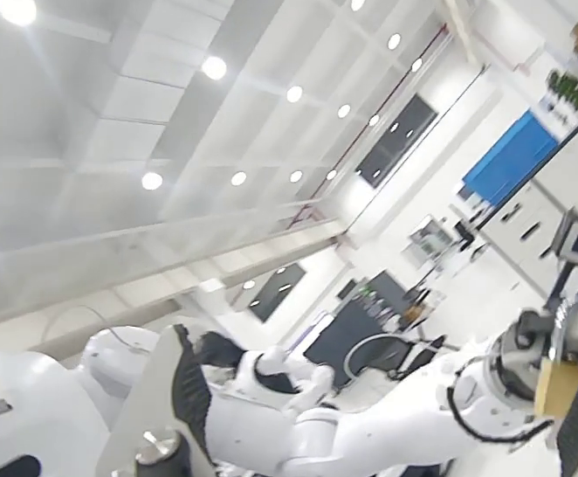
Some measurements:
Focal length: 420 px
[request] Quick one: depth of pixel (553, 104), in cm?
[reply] 574.1 centimeters.
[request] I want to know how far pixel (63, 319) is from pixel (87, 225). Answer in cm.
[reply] 116.1 centimeters.
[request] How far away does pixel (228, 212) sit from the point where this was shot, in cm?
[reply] 685.3 centimeters.
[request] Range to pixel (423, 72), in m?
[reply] 7.107 meters.
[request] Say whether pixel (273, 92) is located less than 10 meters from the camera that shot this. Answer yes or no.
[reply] Yes.
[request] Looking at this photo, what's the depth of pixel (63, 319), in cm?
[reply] 517.2 centimeters.
